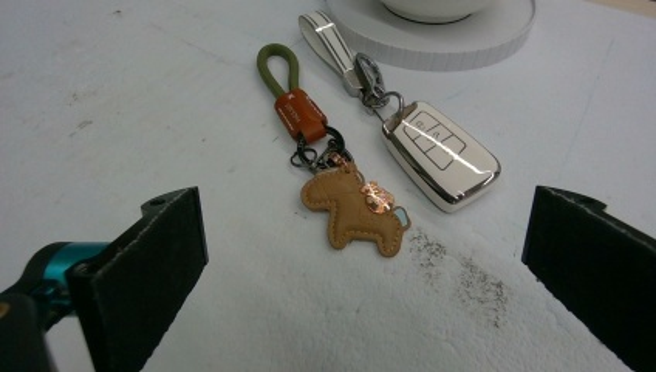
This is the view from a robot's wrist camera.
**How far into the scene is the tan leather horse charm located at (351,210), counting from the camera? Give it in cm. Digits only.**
16.5

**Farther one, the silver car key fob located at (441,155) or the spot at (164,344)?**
silver car key fob located at (441,155)

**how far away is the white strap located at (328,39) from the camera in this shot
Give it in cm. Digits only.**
23.8

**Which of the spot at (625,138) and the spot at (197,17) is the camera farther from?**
spot at (197,17)

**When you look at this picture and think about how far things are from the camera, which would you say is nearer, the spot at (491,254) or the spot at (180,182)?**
spot at (491,254)

